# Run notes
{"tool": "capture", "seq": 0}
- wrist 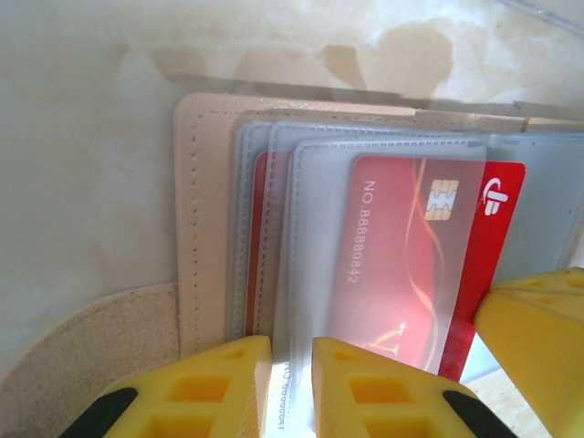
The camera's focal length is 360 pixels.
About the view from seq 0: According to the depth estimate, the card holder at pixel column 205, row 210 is 8.0 centimeters from the camera.
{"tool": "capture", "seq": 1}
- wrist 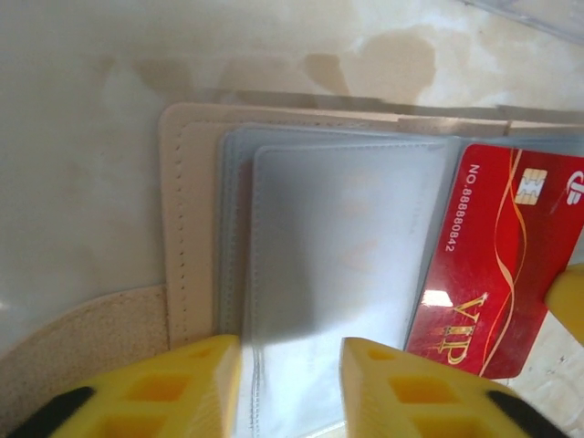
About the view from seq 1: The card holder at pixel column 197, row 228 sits 8.4 centimeters from the camera.
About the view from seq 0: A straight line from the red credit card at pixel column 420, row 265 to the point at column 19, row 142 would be 9.7 centimeters long.
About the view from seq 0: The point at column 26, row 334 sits 7.3 centimeters from the camera.
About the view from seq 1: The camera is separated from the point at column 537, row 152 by 10.4 centimeters.
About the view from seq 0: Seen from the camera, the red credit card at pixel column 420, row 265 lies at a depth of 10.2 centimeters.
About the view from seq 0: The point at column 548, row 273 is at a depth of 11.9 centimeters.
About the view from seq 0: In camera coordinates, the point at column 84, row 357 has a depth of 7.9 centimeters.
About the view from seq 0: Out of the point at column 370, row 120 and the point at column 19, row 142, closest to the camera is the point at column 19, row 142.
